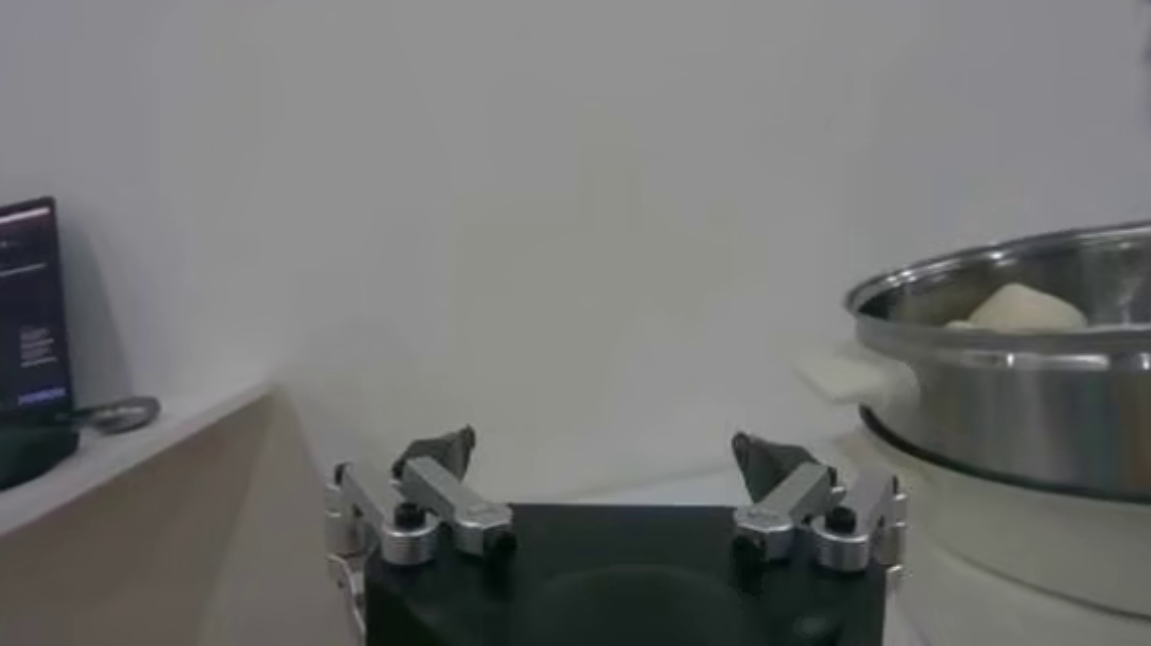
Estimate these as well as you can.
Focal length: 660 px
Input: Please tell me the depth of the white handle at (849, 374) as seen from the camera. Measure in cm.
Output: 36.4 centimetres.
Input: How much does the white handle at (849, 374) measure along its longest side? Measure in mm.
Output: 70 millimetres.
